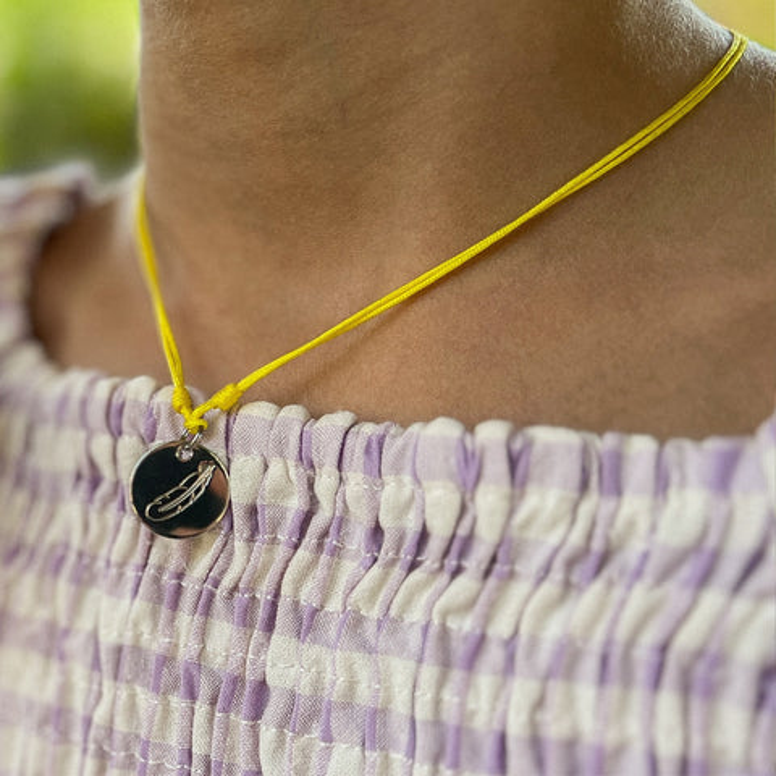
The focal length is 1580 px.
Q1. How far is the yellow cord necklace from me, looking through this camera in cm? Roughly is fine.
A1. Approx. 24 cm

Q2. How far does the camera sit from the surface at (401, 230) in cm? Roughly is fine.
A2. Approx. 24 cm

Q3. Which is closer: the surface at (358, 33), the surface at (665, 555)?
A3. The surface at (665, 555)

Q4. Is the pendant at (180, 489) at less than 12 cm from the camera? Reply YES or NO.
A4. NO

